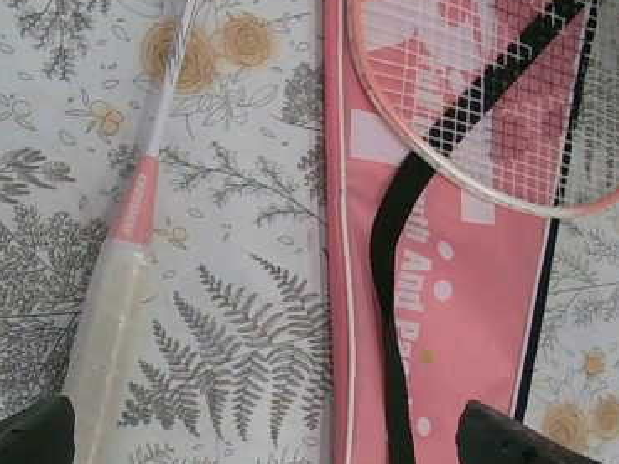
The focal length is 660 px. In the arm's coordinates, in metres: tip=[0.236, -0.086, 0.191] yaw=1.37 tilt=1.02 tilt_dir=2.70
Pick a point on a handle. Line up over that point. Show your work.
Handle: pixel (101, 357)
Going straight down, the gripper lands at: (123, 405)
Gap right in the picture ≈ -0.015 m
Gap up in the picture ≈ 0.022 m
Picture right, in the arm's axes = (cos(yaw), sin(yaw)) = (cos(1.37), sin(1.37)) = (0.199, 0.980)
Picture up, in the arm's axes = (-sin(yaw), cos(yaw)) = (-0.980, 0.199)
Move = gap right · picture right + gap up · picture up = -0.015 · (0.199, 0.980) + 0.022 · (-0.980, 0.199) = (-0.025, -0.010) m
Target = tip + move = (0.236, -0.086) + (-0.025, -0.010) = (0.211, -0.096) m
Length of the move = √((-0.025)² + (-0.010)²) = 0.027 m
Lined up to begin with (within 0.02 m)? 0.027 ≥ 0.02, so no
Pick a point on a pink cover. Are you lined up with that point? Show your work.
Pink cover: pixel (470, 255)
Going straight down, the gripper lands at: (123, 405)
Gap right in the picture ≈ 0.195 m
Gap up in the picture ≈ 0.090 m
Picture right, in the arm's axes = (cos(yaw), sin(yaw)) = (cos(1.37), sin(1.37)) = (0.199, 0.980)
Picture up, in the arm's axes = (-sin(yaw), cos(yaw)) = (-0.980, 0.199)
Move = gap right · picture right + gap up · picture up = 0.195 · (0.199, 0.980) + 0.090 · (-0.980, 0.199) = (-0.049, 0.209) m
Target = tip + move = (0.236, -0.086) + (-0.049, 0.209) = (0.187, 0.123) m
Length of the move = √((-0.049)² + 0.209²) = 0.215 m
Lined up (within 0.02 m)? 0.215 ≥ 0.02, so no
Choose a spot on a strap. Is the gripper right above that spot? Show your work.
Strap: pixel (504, 72)
Going straight down, the gripper lands at: (123, 405)
Gap right in the picture ≈ 0.221 m
Gap up in the picture ≈ 0.207 m
Picture right, in the arm's axes = (cos(yaw), sin(yaw)) = (cos(1.37), sin(1.37)) = (0.199, 0.980)
Picture up, in the arm's axes = (-sin(yaw), cos(yaw)) = (-0.980, 0.199)
Move = gap right · picture right + gap up · picture up = 0.221 · (0.199, 0.980) + 0.207 · (-0.980, 0.199) = (-0.159, 0.258) m
Target = tip + move = (0.236, -0.086) + (-0.159, 0.258) = (0.077, 0.172) m
Length of the move = √((-0.159)² + 0.258²) = 0.303 m
Lined up (within 0.02 m)? 0.303 ≥ 0.02, so no
